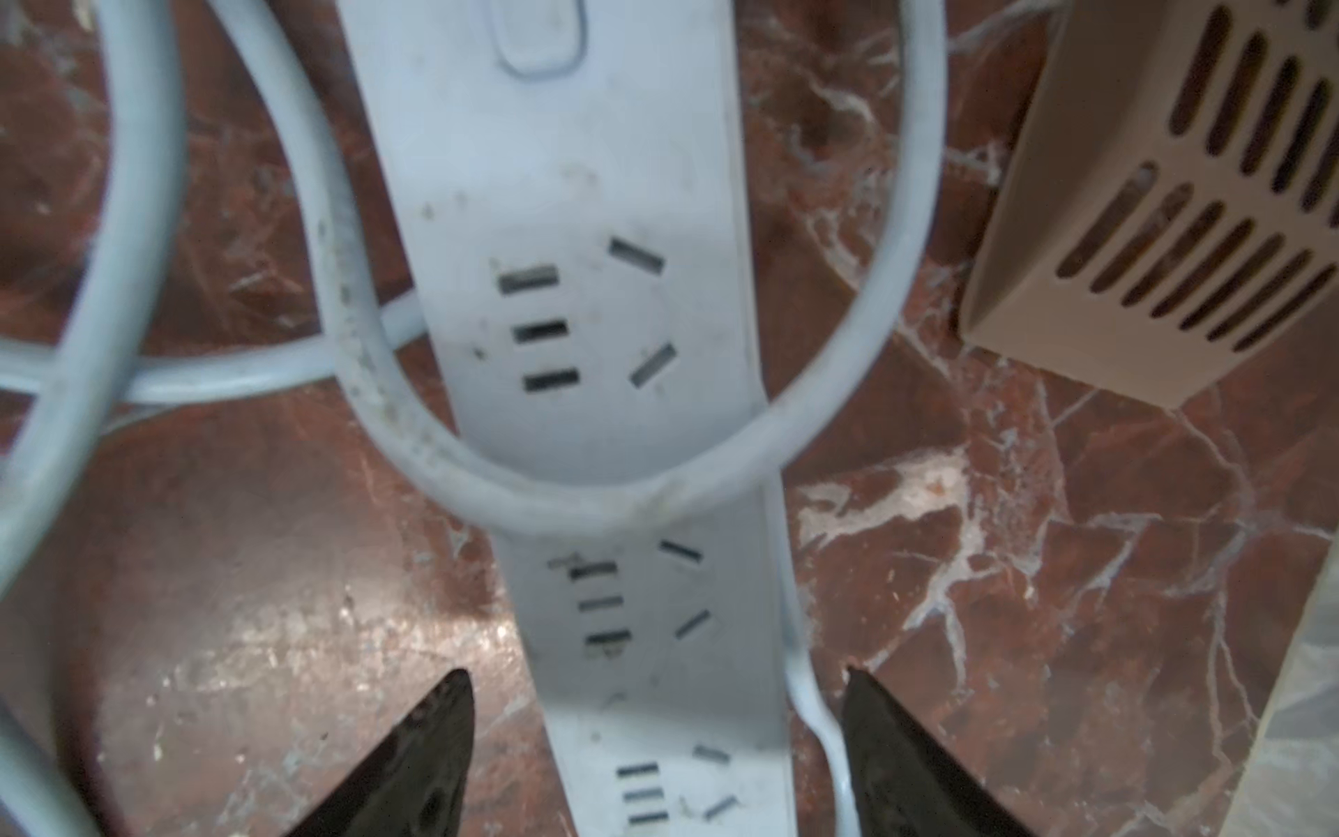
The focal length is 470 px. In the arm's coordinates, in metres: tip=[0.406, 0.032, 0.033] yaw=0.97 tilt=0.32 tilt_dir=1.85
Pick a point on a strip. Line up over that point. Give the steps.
Strip: at (580, 182)
Going straight down, the gripper lands at: (657, 689)
Gap right in the picture ≈ -0.014 m
Gap up in the picture ≈ 0.085 m
Picture right, in the arm's axes = (cos(yaw), sin(yaw)) = (cos(0.97), sin(0.97)) = (0.565, 0.825)
Picture up, in the arm's axes = (-sin(yaw), cos(yaw)) = (-0.825, 0.565)
Move = gap right · picture right + gap up · picture up = -0.014 · (0.565, 0.825) + 0.085 · (-0.825, 0.565) = (-0.078, 0.036) m
Target = tip + move = (0.406, 0.032) + (-0.078, 0.036) = (0.328, 0.068) m
Length of the move = √((-0.078)² + 0.036²) = 0.086 m
Lined up before the move (within 0.02 m)? 0.086 ≥ 0.02, so no
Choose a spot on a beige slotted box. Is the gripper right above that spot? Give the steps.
Beige slotted box: at (1160, 204)
Going straight down, the gripper lands at: (657, 689)
Gap right in the picture ≈ 0.104 m
Gap up in the picture ≈ 0.091 m
Picture right, in the arm's axes = (cos(yaw), sin(yaw)) = (cos(0.97), sin(0.97)) = (0.565, 0.825)
Picture up, in the arm's axes = (-sin(yaw), cos(yaw)) = (-0.825, 0.565)
Move = gap right · picture right + gap up · picture up = 0.104 · (0.565, 0.825) + 0.091 · (-0.825, 0.565) = (-0.016, 0.137) m
Target = tip + move = (0.406, 0.032) + (-0.016, 0.137) = (0.390, 0.169) m
Length of the move = √((-0.016)² + 0.137²) = 0.138 m
Lined up (within 0.02 m)? 0.138 ≥ 0.02, so no
